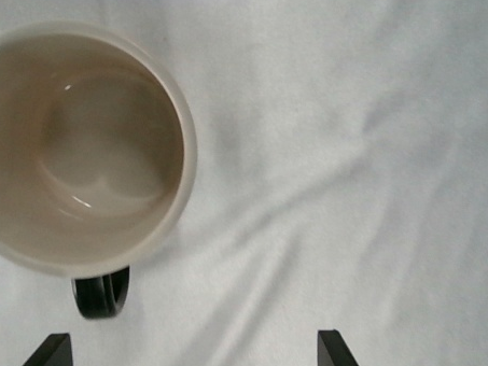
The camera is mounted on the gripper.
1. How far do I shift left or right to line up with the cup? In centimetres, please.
Left by 7.1 cm
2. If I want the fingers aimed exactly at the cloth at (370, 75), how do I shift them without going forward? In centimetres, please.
Right by 9.7 cm, then up by 11.4 cm
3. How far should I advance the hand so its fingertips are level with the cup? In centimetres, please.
6.6 cm
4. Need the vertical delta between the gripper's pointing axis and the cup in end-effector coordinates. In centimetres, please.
Up by 7.5 cm
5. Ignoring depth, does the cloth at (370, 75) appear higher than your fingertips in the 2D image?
Yes
